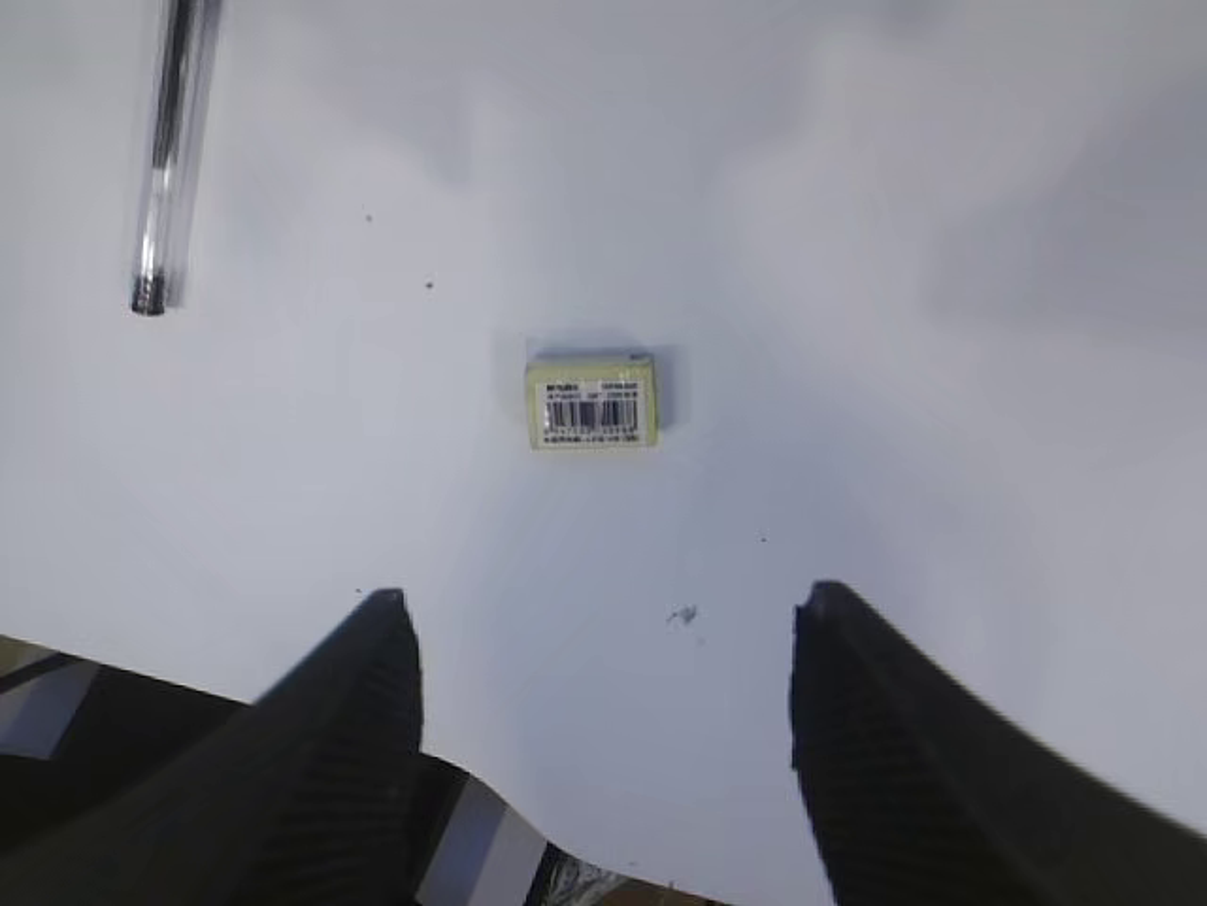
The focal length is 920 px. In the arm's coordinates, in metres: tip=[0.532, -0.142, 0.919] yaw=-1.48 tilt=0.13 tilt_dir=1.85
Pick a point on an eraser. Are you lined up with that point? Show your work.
Eraser: pixel (595, 404)
Spot straight below the gripper: (650, 306)
Error right in the image ~ -0.013 m
Error up in the image ~ -0.022 m
Image right, in the arm's axes = (cos(yaw), sin(yaw)) = (cos(-1.48), sin(-1.48)) = (0.091, -0.996)
Image up, in the arm's axes = (-sin(yaw), cos(yaw)) = (0.996, 0.091)
Move = error right * image right + error up * image up = -0.013 * (0.091, -0.996) + (-0.022) * (0.996, 0.091) = (-0.023, 0.011) m
New position = tip + move = (0.532, -0.142) + (-0.023, 0.011) = (0.509, -0.131) m
Length of the move = sqrt((-0.023)**2 + 0.011**2) = 0.025 m
Lined up (within 0.02 m)? 0.025 >= 0.02, so no
